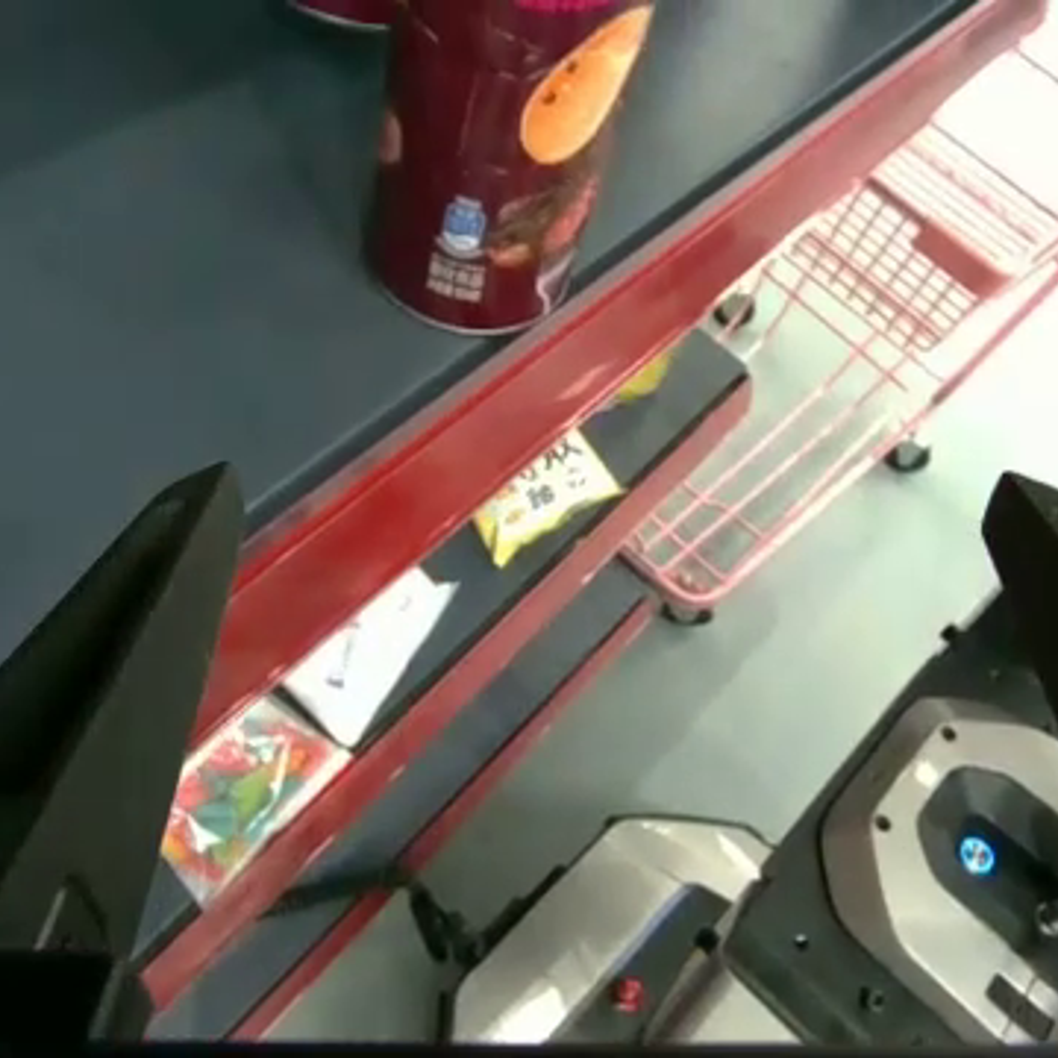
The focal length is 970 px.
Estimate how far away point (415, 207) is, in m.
0.266
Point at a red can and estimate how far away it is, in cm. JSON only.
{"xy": [506, 74], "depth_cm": 22.8}
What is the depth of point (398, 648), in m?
0.664
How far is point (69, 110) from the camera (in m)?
0.303
